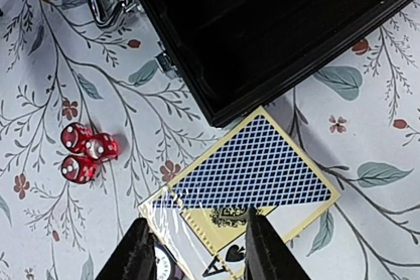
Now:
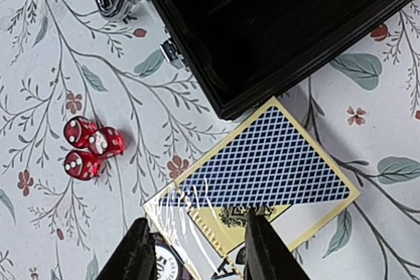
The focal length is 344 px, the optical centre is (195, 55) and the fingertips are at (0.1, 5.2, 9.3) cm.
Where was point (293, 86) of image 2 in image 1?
[279, 96]
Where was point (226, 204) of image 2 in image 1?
[216, 206]
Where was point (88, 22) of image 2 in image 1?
[83, 32]
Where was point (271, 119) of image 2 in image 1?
[258, 127]
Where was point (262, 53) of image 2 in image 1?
[250, 65]
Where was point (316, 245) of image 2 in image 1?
[300, 244]
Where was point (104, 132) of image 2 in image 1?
[99, 138]
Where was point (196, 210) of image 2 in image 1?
[188, 211]
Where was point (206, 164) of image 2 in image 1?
[198, 168]
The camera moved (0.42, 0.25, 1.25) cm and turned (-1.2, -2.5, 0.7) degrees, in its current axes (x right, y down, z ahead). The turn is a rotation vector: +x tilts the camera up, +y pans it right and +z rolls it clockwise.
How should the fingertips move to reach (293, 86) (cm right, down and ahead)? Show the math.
Match in image 1: (279, 96)
Lens distortion: small
Without the rotation = (279, 96) rotated by (1.2, 2.5, -0.7) degrees = (295, 88)
Disparity in x = 295 - 293 = 2 px, too small to triangulate
Depth by eye ≈ 17.4 cm
Right of the camera = (x - centre x) × depth / focal length = (293 - 195) × 17.4 / 344 = 5.0 cm
Down from the camera = (y - centre y) × depth / focal length = (86 - 55) × 17.4 / 344 = 1.6 cm
Offset = (right, down, depth) - fingertips = (5.0, 1.6, 17.4) - (0.1, 5.2, 9.3) = (4.9, -3.6, 8.1) cm
If I closed now, would that point be between the fingertips? no
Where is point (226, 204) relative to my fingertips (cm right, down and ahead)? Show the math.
Match in image 1: (216, 206)
Lens distortion: too large to triangulate
Depth by eye ≈ 15.5 cm
Right of the camera ≈ 1.5 cm
Down from the camera ≈ 7.2 cm
Offset = (right, down, depth) - fingertips = (1.5, 7.2, 15.5) - (0.1, 5.2, 9.3) = (1.4, 2.0, 6.2) cm
If I closed now, would that point be between the fingertips? no
